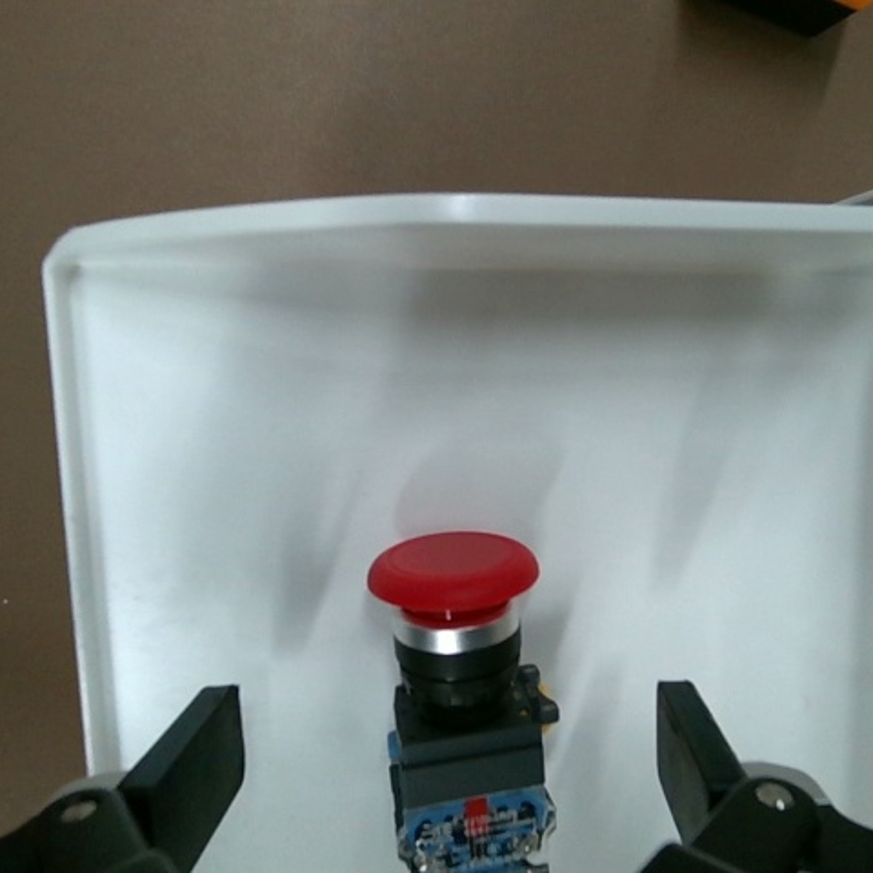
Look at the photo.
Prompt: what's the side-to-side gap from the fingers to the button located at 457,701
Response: Right: 0.1 in.

